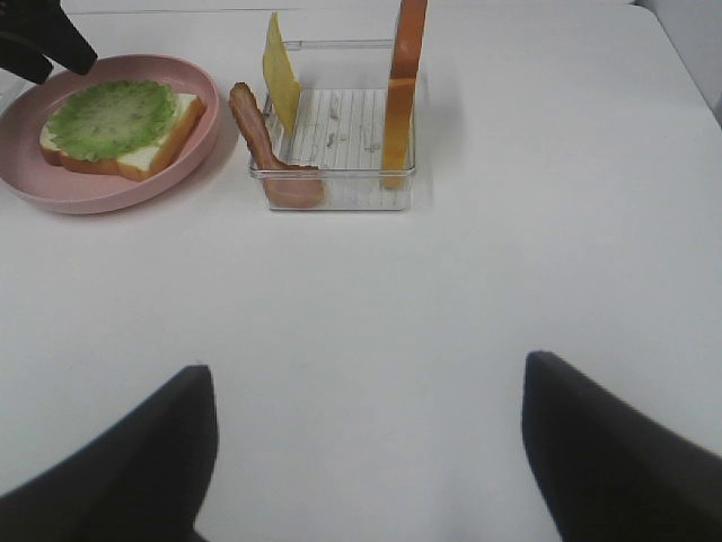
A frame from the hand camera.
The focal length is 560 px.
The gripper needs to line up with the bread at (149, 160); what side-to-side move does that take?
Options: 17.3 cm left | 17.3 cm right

17.3 cm left

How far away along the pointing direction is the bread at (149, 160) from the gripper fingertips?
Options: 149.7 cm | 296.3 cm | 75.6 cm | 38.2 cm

38.2 cm

